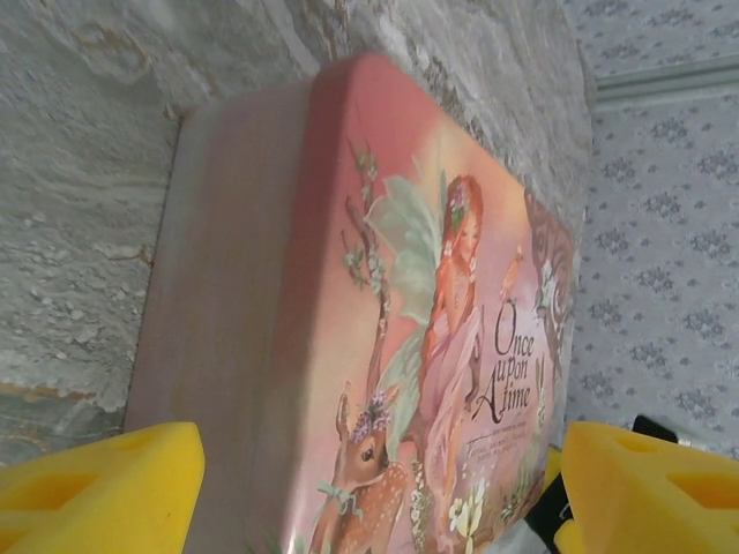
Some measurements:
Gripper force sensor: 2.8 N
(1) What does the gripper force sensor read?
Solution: 2.8 N
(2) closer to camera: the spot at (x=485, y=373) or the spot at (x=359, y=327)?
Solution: the spot at (x=359, y=327)
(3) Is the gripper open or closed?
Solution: It is open.
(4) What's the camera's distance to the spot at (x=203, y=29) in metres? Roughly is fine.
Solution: 0.17 meters
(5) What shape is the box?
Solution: It is rectangular with rounded corners.
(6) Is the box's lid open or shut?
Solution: It is shut.
